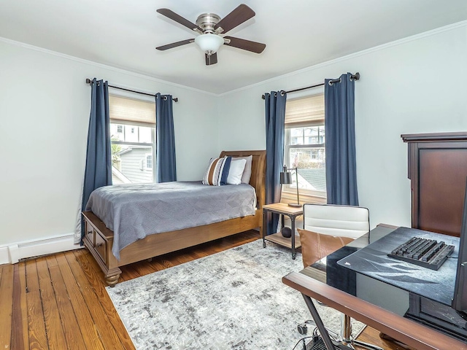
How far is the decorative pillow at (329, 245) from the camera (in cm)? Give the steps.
Opposite edges: (299, 239), (354, 239)
Real size ≈ 37.6 cm
Apparent size = 354 - 299 = 55 px
Focal length ≈ 240 px
Distance = focal length × real size / apparent size = 240 × 37.6 / 55 = 164.1 cm
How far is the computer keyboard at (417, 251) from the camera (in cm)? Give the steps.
Opposite edges: (387, 255), (454, 246)
Real size ≈ 31.5 cm
Apparent size = √((454 - 387)² + (255 - 246)²) = 68 px
Distance = focal length × real size / apparent size = 240 × 31.5 / 68 = 111.2 cm
